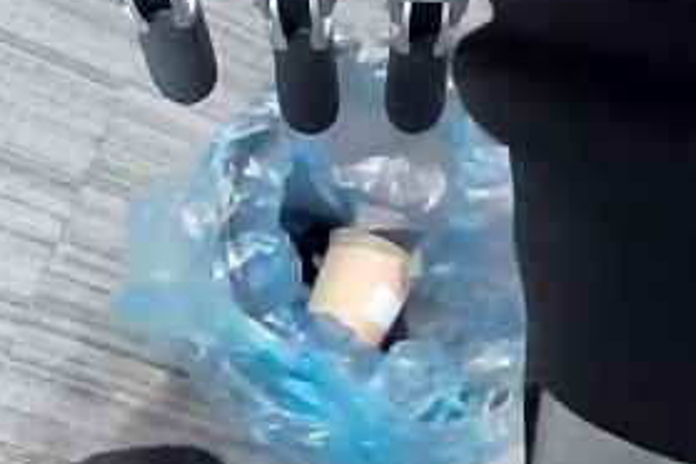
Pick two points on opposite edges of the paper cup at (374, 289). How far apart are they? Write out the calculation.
Actual span ≈ 7.2 cm
Endpoints: (323, 264), (403, 304)
Span in pixels = √((403 − 323)² + (304 − 264)²) = 89 px
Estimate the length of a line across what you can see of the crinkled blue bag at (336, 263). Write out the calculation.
Actual span ≈ 21.1 cm
Endpoints: (223, 133), (498, 449)
Span in pixels = √((498 − 223)² + (449 − 133)²) = 419 px
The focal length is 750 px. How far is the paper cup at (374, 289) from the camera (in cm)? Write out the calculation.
Distance = focal length × actual span ÷ span in pixels = 750 × 7.2 ÷ 89 = 60.7 cm
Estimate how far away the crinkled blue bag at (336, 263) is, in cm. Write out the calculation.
Distance = focal length × actual span ÷ span in pixels = 750 × 21.1 ÷ 419 = 37.8 cm
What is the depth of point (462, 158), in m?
0.459
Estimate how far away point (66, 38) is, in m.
0.602
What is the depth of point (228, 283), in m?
0.357
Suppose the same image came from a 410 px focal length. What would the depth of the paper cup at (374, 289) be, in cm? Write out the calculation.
Distance = focal length × actual span ÷ span in pixels = 410 × 7.2 ÷ 89 = 33.2 cm
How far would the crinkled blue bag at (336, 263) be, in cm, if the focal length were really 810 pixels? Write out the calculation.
Distance = focal length × actual span ÷ span in pixels = 810 × 21.1 ÷ 419 = 40.8 cm
